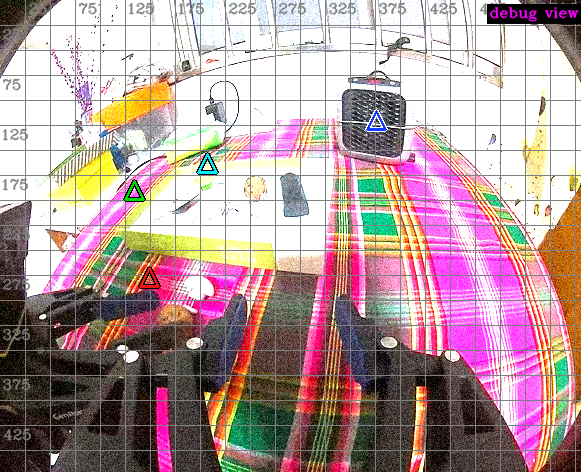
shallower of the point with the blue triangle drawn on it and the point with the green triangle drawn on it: the point with the blue triangle drawn on it
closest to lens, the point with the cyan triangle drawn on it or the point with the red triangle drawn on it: the point with the red triangle drawn on it
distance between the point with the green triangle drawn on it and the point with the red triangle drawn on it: 28cm
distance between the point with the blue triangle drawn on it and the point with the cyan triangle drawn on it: 30cm
